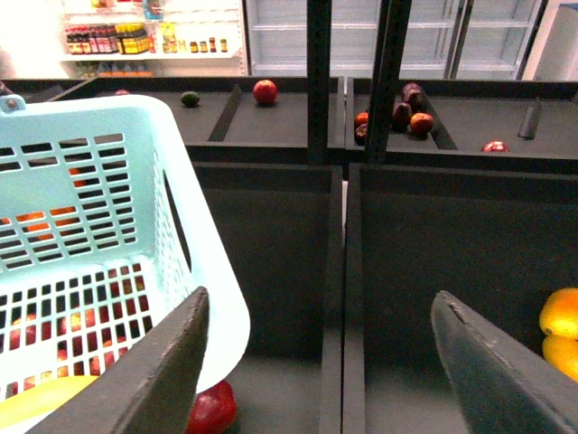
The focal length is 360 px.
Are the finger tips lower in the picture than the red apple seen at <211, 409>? No.
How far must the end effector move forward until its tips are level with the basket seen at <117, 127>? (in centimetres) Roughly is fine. 26cm in the pointing direction.
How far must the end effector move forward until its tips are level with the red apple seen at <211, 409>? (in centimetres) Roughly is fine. 19cm in the pointing direction.
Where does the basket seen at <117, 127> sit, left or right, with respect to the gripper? Left, I think.
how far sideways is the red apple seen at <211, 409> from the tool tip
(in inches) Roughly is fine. Close to 4in to the left.
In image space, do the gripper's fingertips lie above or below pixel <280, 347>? The gripper's fingertips appear above pixel <280, 347> in the frame.
